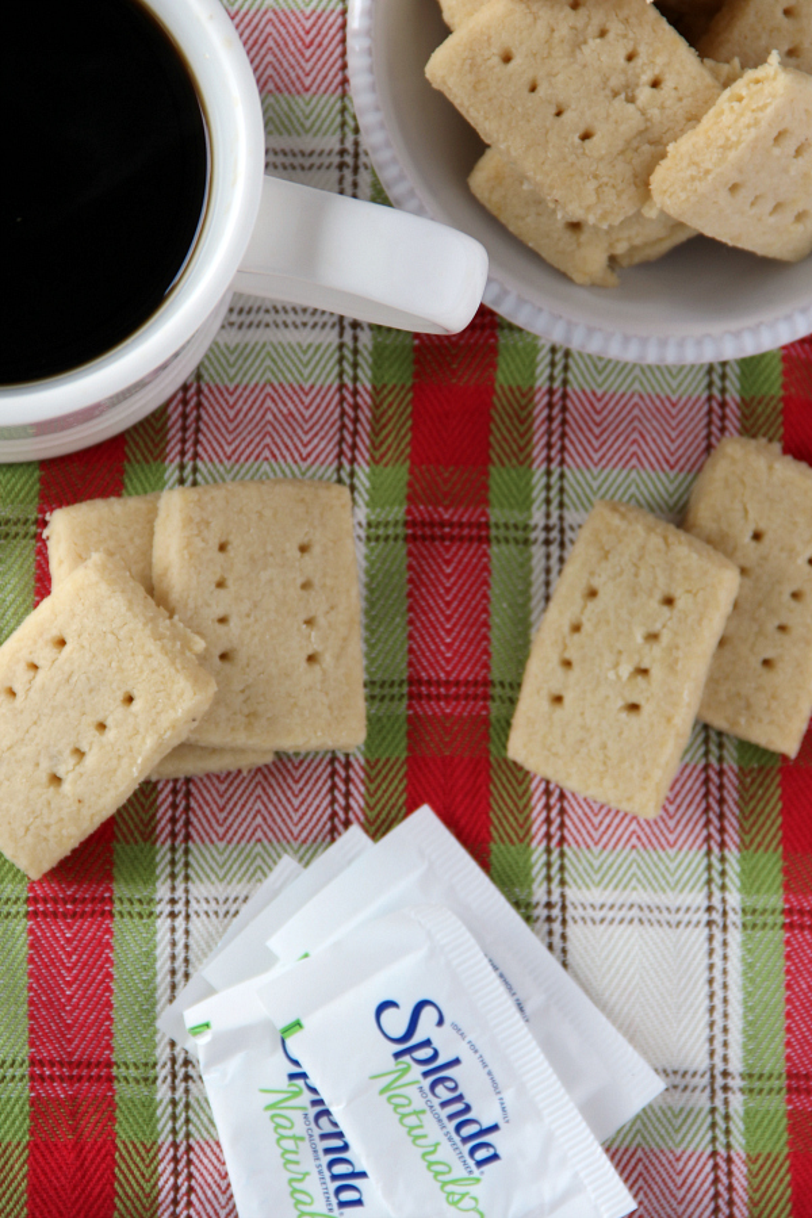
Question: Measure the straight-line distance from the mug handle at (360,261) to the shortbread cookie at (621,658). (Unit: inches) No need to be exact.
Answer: The distance is about 4 in.

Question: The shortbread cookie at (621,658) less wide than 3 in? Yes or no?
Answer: yes

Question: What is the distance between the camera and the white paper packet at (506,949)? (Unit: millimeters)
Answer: Close to 285 mm.

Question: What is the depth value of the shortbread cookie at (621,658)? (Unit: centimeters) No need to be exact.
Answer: That's 28 cm.

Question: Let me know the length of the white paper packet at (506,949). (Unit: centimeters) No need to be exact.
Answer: It comes to about 7 cm.

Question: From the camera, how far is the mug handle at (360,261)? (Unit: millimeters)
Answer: 221 mm.

